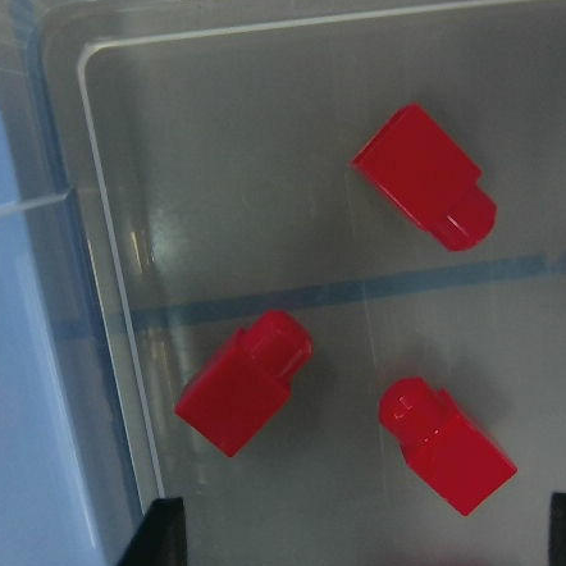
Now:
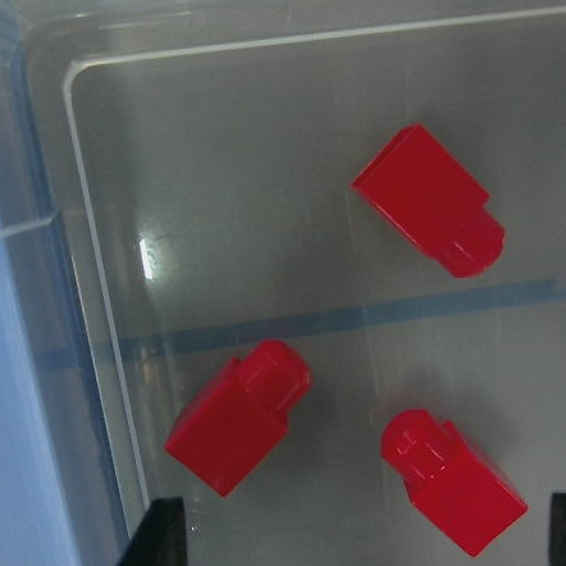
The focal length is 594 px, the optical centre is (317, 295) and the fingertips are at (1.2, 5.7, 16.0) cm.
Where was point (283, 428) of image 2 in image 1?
[287, 392]
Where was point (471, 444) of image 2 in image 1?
[464, 411]
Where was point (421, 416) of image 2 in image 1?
[417, 384]
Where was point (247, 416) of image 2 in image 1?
[253, 381]
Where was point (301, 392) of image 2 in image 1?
[303, 360]
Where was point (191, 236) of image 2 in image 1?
[199, 212]
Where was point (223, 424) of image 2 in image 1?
[230, 388]
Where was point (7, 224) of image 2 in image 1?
[25, 199]
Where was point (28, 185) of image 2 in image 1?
[45, 163]
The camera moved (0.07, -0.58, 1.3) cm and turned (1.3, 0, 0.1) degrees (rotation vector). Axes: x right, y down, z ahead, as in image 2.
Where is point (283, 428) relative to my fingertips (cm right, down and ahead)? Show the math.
Same point in image 1: (287, 392)
Lens distortion: small
Without the rotation = (287, 392) rotated by (-1.3, 0, -0.1) degrees = (287, 406)
Parallax in y = 406 − 428 = -22 px
Pixels from centre = 406 − 295 = 111 px
Depth = (focal length × move down − pixels from centre × move ahead) ÷ parallax = (594 × (-0.58) − 111 × 1.3) ÷ (-22) = (-344.52 − 144.3) ÷ (-22) = -488.82 ÷ (-22) = 22.2 cm
Right of the camera = (x − centre x) × depth ÷ focal length = (283 − 317) × 22.2 ÷ 594 = -1.3 cm
Down from the camera = (y − centre y) × depth ÷ focal length = (428 − 295) × 22.2 ÷ 594 = 5.0 cm
Offset = (right, down, depth) − fingertips = (-1.3, 5.0, 22.2) − (1.2, 5.7, 16.0) = (-2.5, -0.7, 6.2) cm
Is that point where the fingertips would close? no
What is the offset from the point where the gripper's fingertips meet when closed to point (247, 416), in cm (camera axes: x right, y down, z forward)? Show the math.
Same point in image 1: (253, 381)
Lens distortion: small
Without the rotation = (253, 381) rotated by (-1.3, 0, -0.1) degrees = (253, 395)
Parallax in y = 395 − 416 = -21 px
Pixels from centre = 395 − 295 = 100 px
Depth = (focal length × move down − pixels from centre × move ahead) ÷ parallax = (594 × (-0.58) − 100 × 1.3) ÷ (-21) = (-344.52 − 130) ÷ (-21) = -474.52 ÷ (-21) = 22.6 cm
Right of the camera = (x − centre x) × depth ÷ focal length = (247 − 317) × 22.6 ÷ 594 = -2.7 cm
Down from the camera = (y − centre y) × depth ÷ focal length = (416 − 295) × 22.6 ÷ 594 = 4.6 cm
Offset = (right, down, depth) − fingertips = (-2.7, 4.6, 22.6) − (1.2, 5.7, 16.0) = (-3.9, -1.1, 6.6) cm
Is that point where the fingertips would close? no
